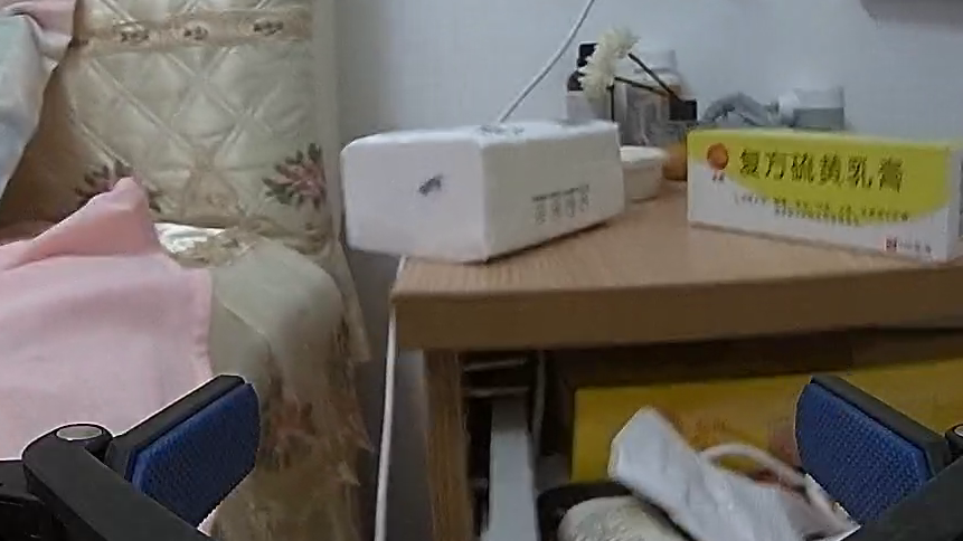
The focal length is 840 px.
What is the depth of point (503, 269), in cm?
35.4
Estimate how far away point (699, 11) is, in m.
0.756
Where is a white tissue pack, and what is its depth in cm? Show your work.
Pixel: (478, 191)
Opposite edges: (478, 126), (488, 258)
Apparent size = sqrt((488 - 478)^2 + (258 - 126)^2) = 132 px
Real size ≈ 5.8 cm
Depth = focal length * real size / apparent size = 840 * 5.8 / 132 = 36.9 cm
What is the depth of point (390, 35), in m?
0.746
